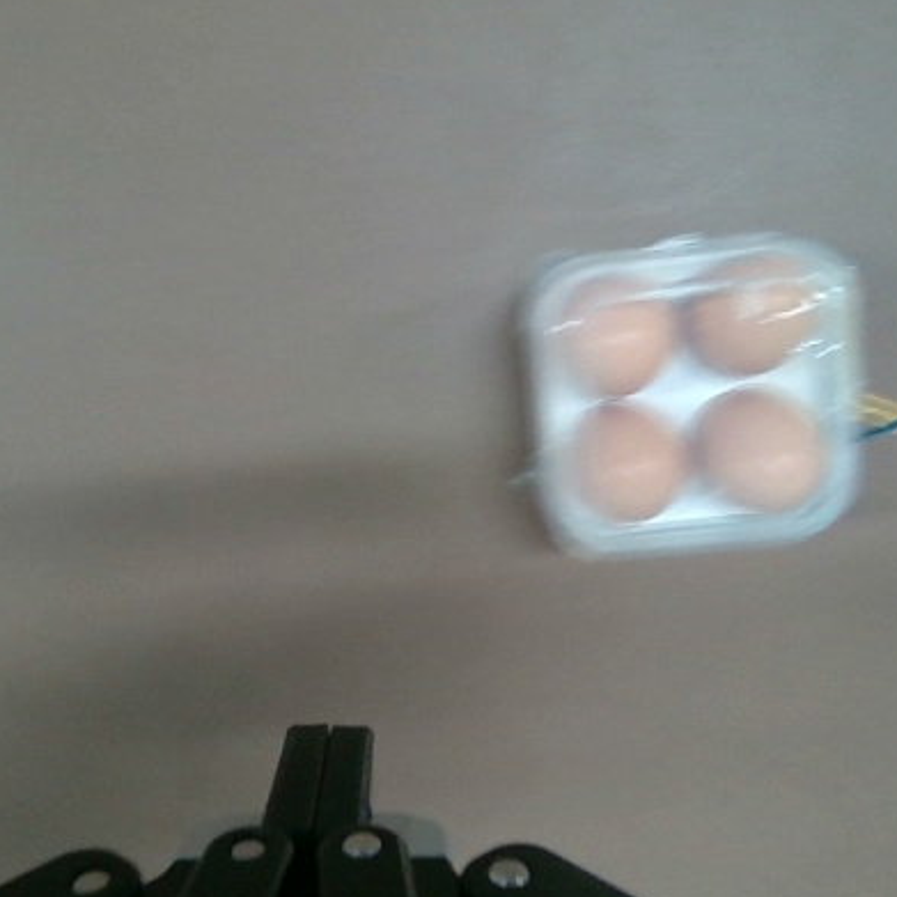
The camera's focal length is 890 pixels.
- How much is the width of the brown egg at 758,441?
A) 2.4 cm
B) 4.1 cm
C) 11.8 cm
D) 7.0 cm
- B
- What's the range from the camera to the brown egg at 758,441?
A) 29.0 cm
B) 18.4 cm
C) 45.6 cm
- A
